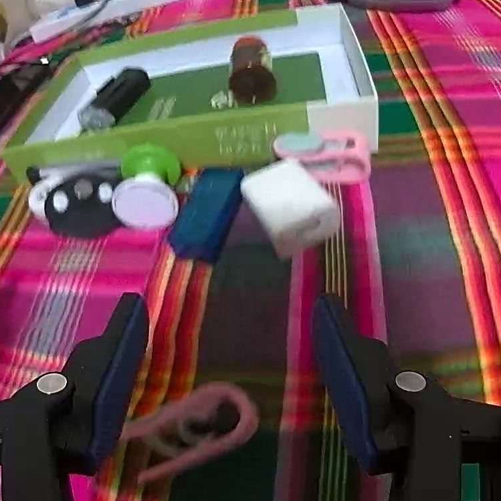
**Question:** Viewing this photo on a small screen that starts at the top and scrolls down, which of the black-capped bottle at x=114, y=99 or the black key fob comes into view first?
**Answer:** The black-capped bottle.

**Question:** If the brown bottle at x=251, y=65 slid steadily rightward across the picture while the green-topped stamp stayed put, would their side-to-side gap shrink at first?
**Answer:** No.

**Question:** To make 'the green-topped stamp is ___ the camera than the black-capped bottle at x=114, y=99' false, which would you put in the blank, closer to or farther from?
**Answer:** Farther from.

